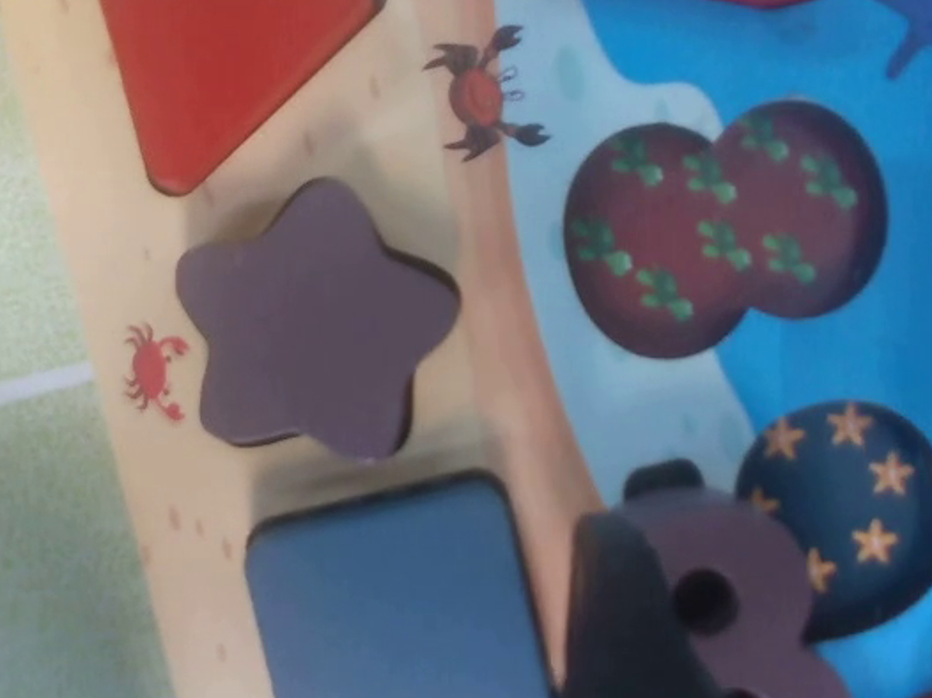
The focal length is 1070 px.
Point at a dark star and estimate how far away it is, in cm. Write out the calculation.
Position in the image: (312, 321)
Edge pixels: (180, 299), (451, 330)
Size in the image = √((451 − 180)² + (330 − 299)²) = 273 px
Physical size ≈ 3.3 cm
Depth = focal length × physical size ÷ size in the image = 1070 × 3.3 ÷ 273 = 12.9 cm
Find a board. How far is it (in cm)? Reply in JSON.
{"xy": [75, 213], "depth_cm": 13.6}
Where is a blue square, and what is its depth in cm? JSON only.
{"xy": [390, 631], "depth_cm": 13.3}
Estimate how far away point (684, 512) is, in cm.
12.5
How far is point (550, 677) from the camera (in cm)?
13.5
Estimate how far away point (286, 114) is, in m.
0.14
